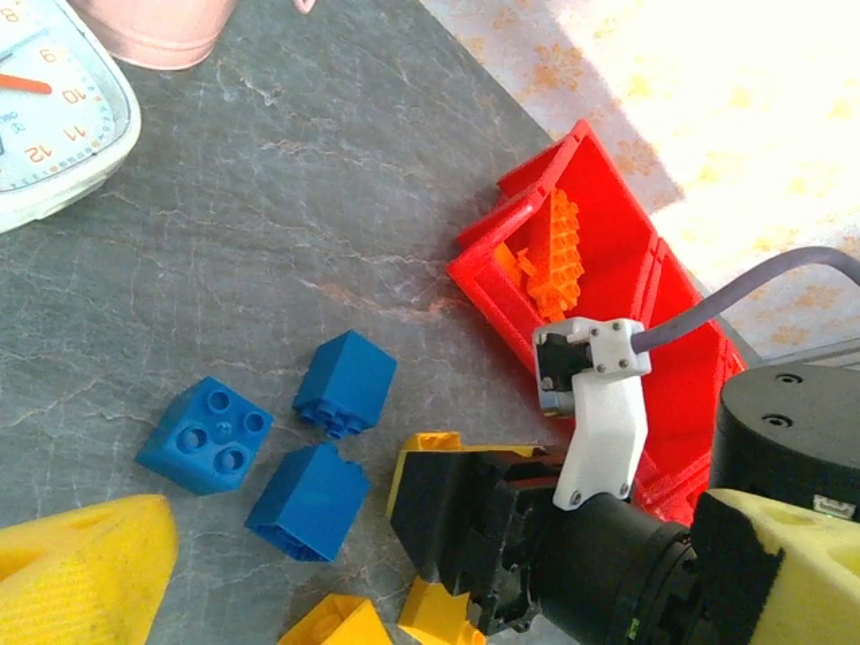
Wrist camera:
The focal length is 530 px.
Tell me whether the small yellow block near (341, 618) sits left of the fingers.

yep

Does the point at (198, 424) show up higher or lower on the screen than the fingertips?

higher

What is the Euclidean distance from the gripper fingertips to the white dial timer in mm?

214 millimeters

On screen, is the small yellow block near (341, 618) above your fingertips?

nope

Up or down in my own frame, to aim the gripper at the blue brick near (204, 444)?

down

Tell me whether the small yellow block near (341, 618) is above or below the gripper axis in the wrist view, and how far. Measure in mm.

down 135 millimeters

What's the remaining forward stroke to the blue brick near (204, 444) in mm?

82 millimeters

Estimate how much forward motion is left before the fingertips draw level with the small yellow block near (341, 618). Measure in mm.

74 millimeters

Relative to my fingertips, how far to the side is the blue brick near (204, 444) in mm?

left 82 millimeters

